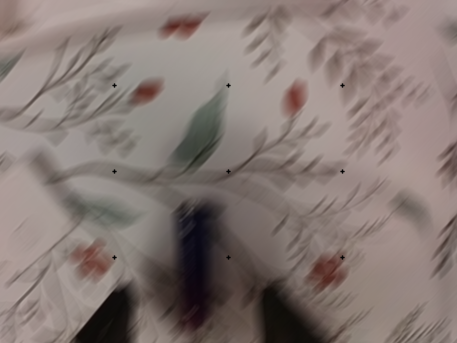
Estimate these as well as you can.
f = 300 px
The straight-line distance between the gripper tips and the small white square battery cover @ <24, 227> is 71 millimeters.
